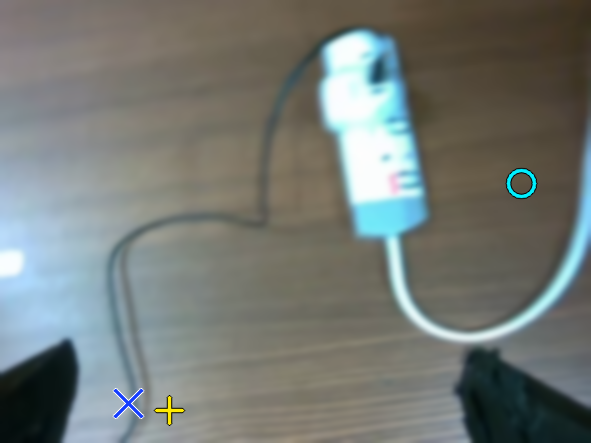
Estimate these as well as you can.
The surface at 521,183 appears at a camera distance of 15.9 inches.
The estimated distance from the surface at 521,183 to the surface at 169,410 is 15.8 inches.
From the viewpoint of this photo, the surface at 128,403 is 14.3 inches away.
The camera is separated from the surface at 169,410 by 14.2 inches.
